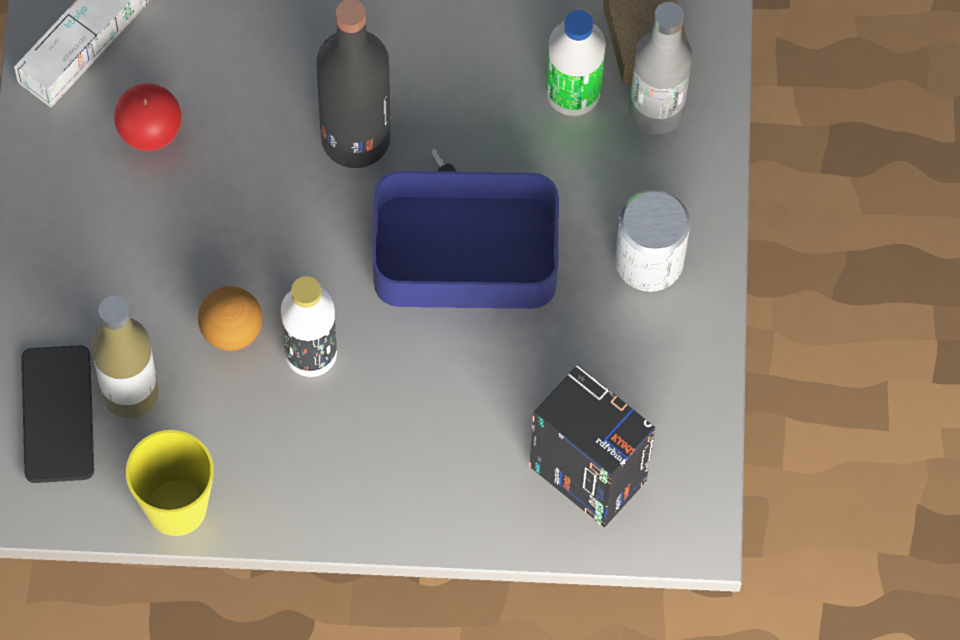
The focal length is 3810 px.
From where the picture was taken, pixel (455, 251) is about 4.1 m away.
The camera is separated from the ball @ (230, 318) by 4.0 m.
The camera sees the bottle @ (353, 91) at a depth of 4.0 m.
